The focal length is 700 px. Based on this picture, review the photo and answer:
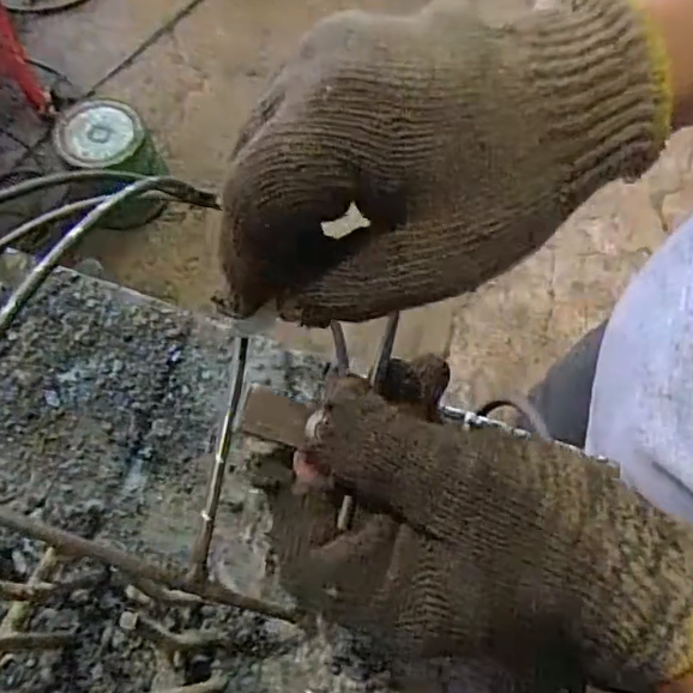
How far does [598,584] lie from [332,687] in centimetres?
12.7

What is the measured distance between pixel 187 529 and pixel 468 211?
20.1 cm

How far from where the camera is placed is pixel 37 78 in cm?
157.8

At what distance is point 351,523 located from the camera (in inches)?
9.51

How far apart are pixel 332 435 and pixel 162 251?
1257 mm

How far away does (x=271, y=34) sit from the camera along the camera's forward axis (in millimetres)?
1653

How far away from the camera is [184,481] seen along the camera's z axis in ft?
1.069

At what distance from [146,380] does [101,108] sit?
1153 mm

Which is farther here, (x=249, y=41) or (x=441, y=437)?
(x=249, y=41)

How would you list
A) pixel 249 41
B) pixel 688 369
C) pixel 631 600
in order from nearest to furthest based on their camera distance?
1. pixel 631 600
2. pixel 688 369
3. pixel 249 41

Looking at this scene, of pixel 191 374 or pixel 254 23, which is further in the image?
pixel 254 23

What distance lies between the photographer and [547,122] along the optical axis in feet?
0.638

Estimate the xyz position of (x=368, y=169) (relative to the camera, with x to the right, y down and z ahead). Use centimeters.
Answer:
(0.6, -4.8, 19.0)

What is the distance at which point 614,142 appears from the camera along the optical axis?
205mm

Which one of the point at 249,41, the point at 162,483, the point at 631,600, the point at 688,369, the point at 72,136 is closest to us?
the point at 631,600

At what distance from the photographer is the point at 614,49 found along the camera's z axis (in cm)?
20.2

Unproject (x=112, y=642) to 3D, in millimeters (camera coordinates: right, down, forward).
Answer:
(-99, 124, 295)

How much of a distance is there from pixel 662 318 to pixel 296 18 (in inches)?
62.49

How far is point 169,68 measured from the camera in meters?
1.597

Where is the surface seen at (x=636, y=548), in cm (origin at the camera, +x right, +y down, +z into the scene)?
(9.1, 6.4, 22.1)

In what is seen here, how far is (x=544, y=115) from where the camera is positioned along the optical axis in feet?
0.637

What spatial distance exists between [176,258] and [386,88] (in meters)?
1.295

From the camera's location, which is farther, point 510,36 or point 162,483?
point 162,483
